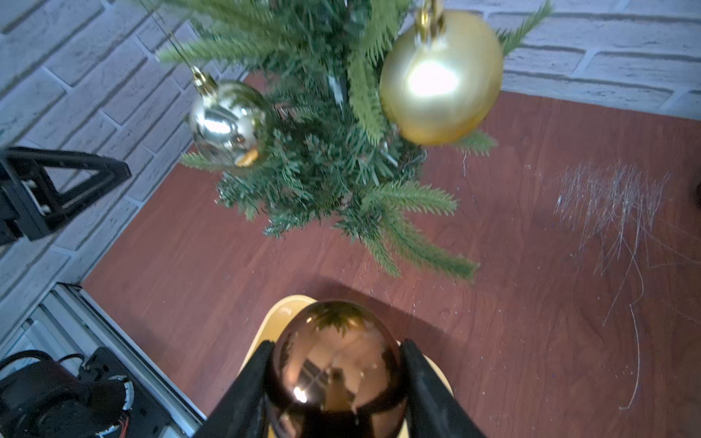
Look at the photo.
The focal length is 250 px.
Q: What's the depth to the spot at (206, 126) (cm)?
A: 15.2 cm or so.
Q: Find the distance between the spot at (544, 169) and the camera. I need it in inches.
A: Around 15.8 in.
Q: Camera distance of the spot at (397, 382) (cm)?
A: The spot at (397, 382) sits about 7.4 cm away.
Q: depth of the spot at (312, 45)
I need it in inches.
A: Approximately 5.6 in.
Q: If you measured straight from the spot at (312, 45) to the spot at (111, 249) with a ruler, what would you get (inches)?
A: Close to 24.7 in.
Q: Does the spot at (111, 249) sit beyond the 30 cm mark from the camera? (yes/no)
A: Yes.
